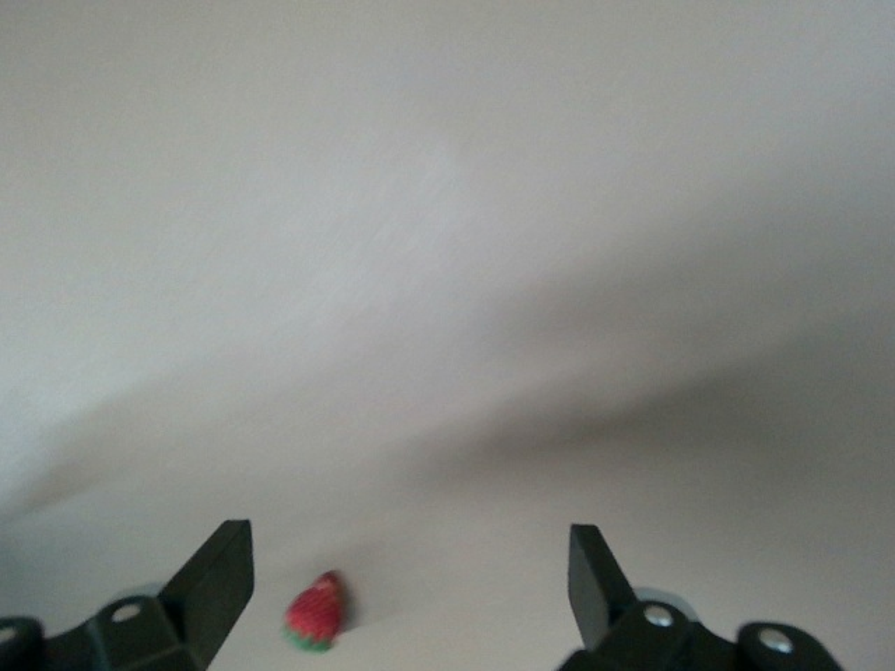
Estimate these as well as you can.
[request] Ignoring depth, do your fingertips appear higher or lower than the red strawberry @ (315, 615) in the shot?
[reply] higher
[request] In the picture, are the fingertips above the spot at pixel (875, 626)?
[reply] yes
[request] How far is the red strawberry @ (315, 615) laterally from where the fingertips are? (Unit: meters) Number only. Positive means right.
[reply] -0.061
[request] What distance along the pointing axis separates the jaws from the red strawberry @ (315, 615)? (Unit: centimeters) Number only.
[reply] 11.4
